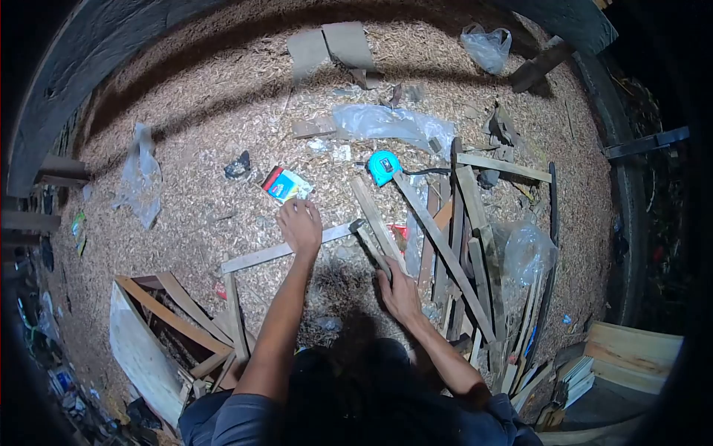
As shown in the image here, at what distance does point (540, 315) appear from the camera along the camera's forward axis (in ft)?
1.858

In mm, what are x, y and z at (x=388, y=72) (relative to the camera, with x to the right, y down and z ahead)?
(103, -419, 530)

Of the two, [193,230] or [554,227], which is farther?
[554,227]

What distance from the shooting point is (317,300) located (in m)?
0.534

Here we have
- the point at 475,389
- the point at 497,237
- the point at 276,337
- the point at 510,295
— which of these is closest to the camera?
the point at 276,337

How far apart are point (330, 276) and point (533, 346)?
800mm

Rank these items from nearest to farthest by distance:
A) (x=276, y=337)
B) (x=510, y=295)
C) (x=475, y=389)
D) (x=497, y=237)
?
(x=276, y=337), (x=475, y=389), (x=497, y=237), (x=510, y=295)

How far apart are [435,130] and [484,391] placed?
650 millimetres

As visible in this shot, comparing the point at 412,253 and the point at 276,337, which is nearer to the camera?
the point at 276,337

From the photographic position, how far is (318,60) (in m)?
0.496

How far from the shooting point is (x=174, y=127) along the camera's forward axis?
1.660 ft

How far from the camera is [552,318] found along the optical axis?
1.942 feet

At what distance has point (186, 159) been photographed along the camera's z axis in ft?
1.644

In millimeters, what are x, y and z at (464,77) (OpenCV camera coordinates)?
(361, -465, 557)

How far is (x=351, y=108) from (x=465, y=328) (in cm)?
68.8

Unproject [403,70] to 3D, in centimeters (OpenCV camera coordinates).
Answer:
(14.6, -42.8, 52.7)

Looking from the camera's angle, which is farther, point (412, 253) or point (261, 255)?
point (412, 253)

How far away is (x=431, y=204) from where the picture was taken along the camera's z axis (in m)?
0.555

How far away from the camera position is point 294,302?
0.333 m

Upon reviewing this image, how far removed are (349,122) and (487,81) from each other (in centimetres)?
50.8

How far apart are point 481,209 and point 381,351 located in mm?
440

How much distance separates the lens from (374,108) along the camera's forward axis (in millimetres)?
551

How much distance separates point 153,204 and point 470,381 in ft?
2.966
